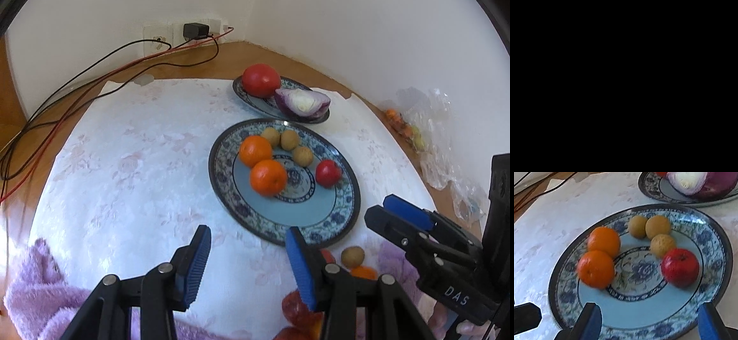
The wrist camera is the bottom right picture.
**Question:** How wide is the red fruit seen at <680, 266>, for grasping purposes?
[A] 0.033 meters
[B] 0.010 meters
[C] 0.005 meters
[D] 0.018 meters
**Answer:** A

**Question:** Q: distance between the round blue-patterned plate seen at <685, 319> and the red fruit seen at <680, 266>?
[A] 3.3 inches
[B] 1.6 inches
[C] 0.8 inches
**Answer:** B

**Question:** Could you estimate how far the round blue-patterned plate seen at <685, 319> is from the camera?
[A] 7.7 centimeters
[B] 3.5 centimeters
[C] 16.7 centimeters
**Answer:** C

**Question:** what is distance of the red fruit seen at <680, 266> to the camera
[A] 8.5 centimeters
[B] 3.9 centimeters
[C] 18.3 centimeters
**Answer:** C

